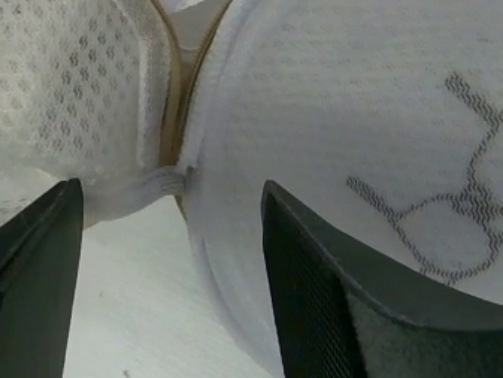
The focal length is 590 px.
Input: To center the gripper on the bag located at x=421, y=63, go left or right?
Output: Confirmed: right.
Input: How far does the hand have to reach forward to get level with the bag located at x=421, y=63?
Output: Roughly 19 mm.
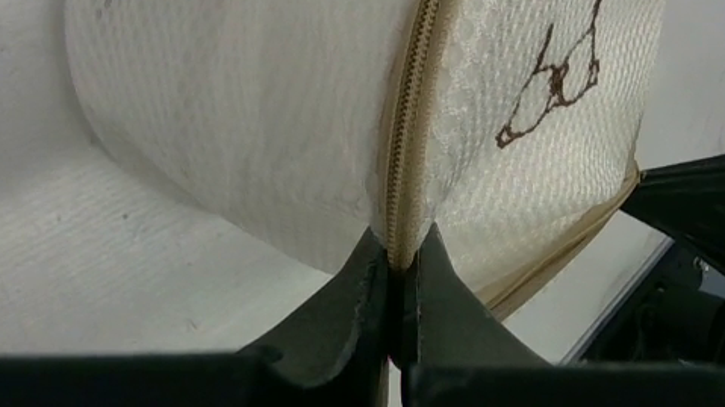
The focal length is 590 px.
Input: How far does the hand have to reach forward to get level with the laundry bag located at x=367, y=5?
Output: Roughly 16 mm.
